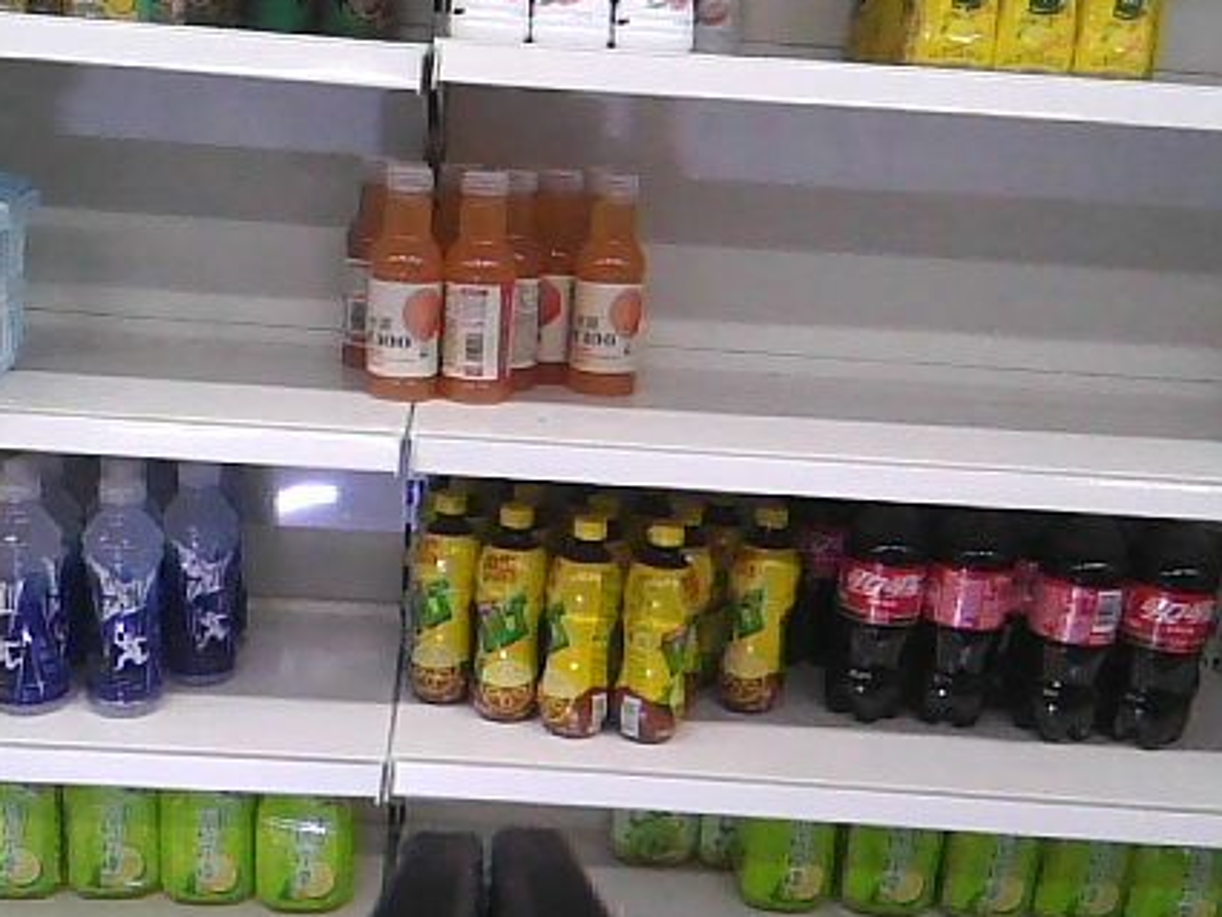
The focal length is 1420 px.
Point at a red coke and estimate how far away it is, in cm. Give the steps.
Pixel: (884, 553)
Opposite edges: (834, 606), (917, 618)
Size in pixels = sqrt((917 - 834)^2 + (618 - 606)^2) = 84 px
Real size ≈ 7.7 cm
Depth = focal length * real size / size in pixels = 1420 * 7.7 / 84 = 130.2 cm
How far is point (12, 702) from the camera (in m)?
1.291
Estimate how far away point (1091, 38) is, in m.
1.128
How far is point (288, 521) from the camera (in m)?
1.561
